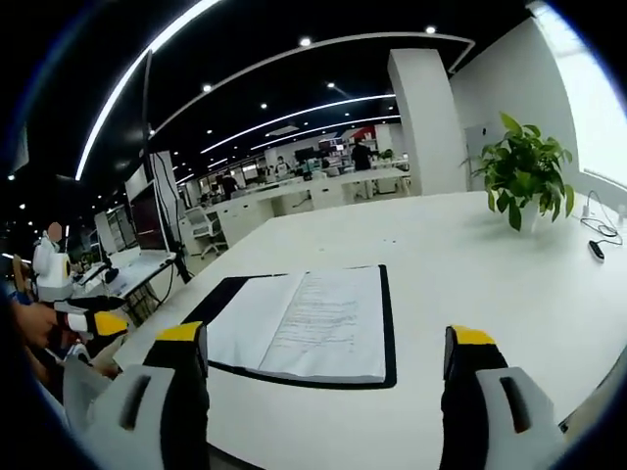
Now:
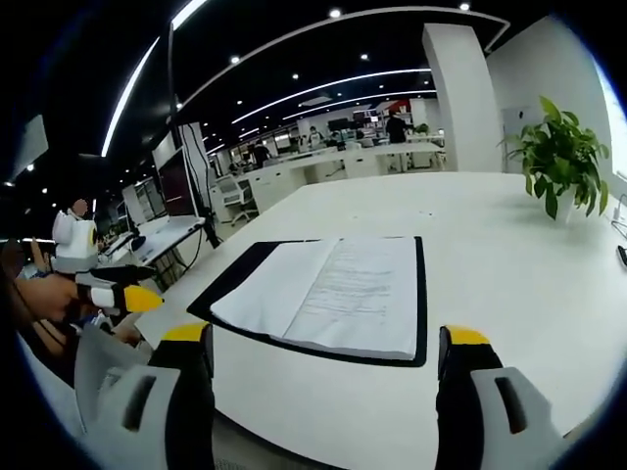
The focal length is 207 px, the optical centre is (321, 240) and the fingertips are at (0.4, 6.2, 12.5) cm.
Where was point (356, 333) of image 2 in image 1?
[326, 362]
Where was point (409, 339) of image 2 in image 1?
[378, 363]
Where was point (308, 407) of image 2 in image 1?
[288, 433]
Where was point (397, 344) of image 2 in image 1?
[366, 368]
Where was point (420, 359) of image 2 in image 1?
[390, 381]
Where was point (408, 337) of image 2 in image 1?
[376, 361]
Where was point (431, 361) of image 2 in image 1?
[402, 381]
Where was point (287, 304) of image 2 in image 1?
[259, 337]
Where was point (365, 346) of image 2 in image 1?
[337, 373]
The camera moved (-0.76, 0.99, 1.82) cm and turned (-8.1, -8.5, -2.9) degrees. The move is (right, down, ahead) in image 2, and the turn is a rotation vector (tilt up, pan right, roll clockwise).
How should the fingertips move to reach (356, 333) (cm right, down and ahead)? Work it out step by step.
In image 1: (326, 362)
Lens distortion: too large to triangulate
Depth ~ 25.5 cm
Right of the camera ~ 4.6 cm
Down from the camera ~ 12.4 cm
Offset = (right, down, depth) - fingertips = (4.6, 12.4, 25.5) - (0.4, 6.2, 12.5) = (4.2, 6.2, 13.0) cm
If I closed now, would that point be between the fingertips? no
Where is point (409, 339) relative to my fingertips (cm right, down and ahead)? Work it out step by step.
In image 1: (378, 363)
Lens distortion: too large to triangulate
Depth ~ 22.3 cm
Right of the camera ~ 11.1 cm
Down from the camera ~ 12.5 cm
Offset = (right, down, depth) - fingertips = (11.1, 12.5, 22.3) - (0.4, 6.2, 12.5) = (10.7, 6.3, 9.8) cm
If I closed now, would that point be between the fingertips? no
